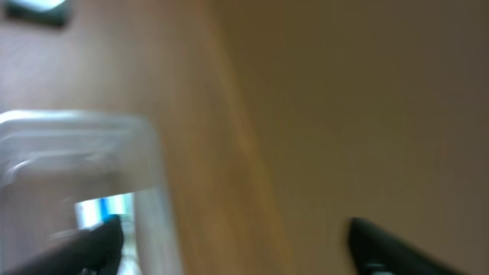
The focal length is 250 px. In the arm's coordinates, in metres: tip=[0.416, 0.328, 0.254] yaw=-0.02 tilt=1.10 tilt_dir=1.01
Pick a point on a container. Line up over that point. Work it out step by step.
Container: at (82, 170)
Where the gripper would land: (66, 241)
Offset right in the picture ≈ -0.005 m (measured parallel to the ground, though from here the point appears right of the landing spot)
Offset up in the picture ≈ 0.078 m
Picture right, in the arm's axes = (cos(yaw), sin(yaw)) = (cos(-0.02), sin(-0.02)) = (1.000, -0.020)
Picture up, in the arm's axes = (-sin(yaw), cos(yaw)) = (0.020, 1.000)
Move = offset right × picture right + offset up × picture up = -0.005 × (1.000, -0.020) + 0.078 × (0.020, 1.000) = (-0.003, 0.078) m
New position = tip + move = (0.416, 0.328) + (-0.003, 0.078) = (0.413, 0.406) m
Length of the move = √((-0.003)² + 0.078²) = 0.078 m
Already lined up (within 0.02 m)? 0.078 ≥ 0.02, so no
